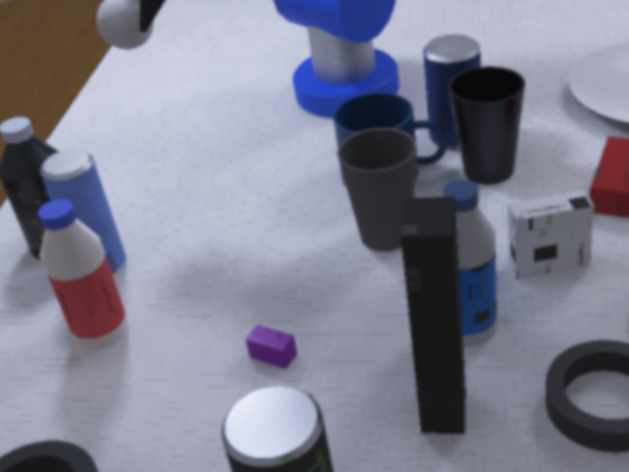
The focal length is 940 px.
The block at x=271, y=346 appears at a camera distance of thirty-four inches.
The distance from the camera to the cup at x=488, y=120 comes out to thirty-nine inches.
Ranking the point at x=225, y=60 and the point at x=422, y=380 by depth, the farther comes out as the point at x=225, y=60.
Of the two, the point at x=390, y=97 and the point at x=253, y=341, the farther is the point at x=390, y=97.
